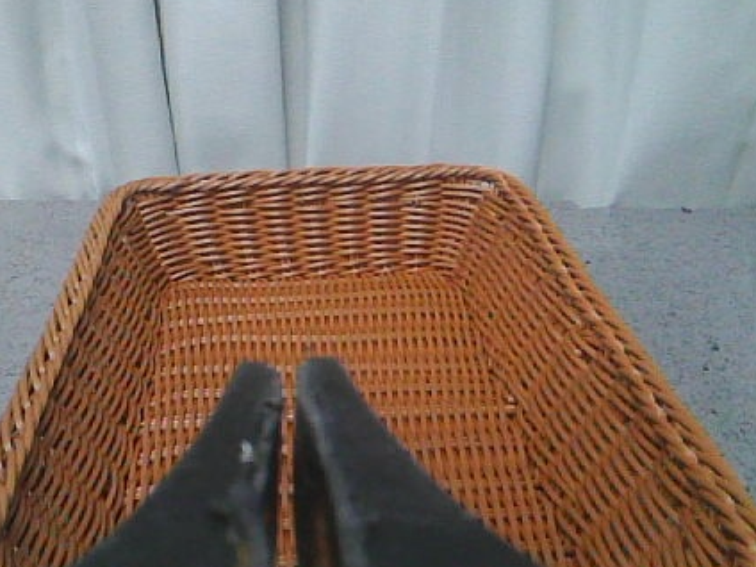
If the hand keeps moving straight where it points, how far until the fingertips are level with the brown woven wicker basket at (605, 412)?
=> Looks like 0.192 metres.
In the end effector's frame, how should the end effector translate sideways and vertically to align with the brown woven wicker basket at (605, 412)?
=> It's 0.127 metres to the right and 0.118 metres down in the gripper's frame.
